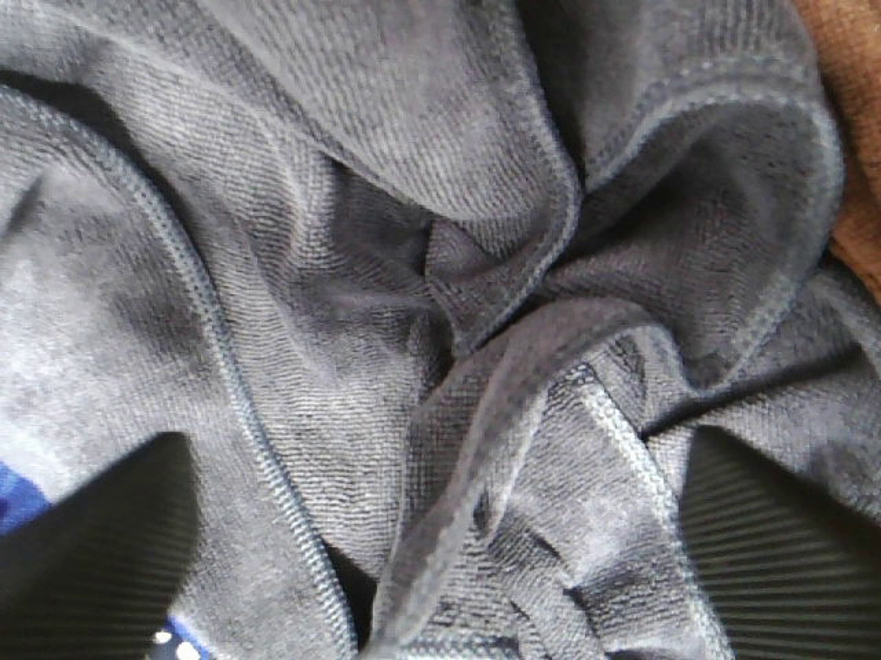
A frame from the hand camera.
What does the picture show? A close-up of crumpled gray cloth with stitched edges between two dark ridged gripper fingers, with a bit of brown cloth at the upper right and some blue at the lower left.
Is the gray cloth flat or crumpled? The gray cloth is crumpled.
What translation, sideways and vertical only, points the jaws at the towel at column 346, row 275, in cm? left 2.1 centimetres and up 2.1 centimetres
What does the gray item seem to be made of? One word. Fabric
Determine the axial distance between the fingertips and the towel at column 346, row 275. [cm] 5.0 centimetres
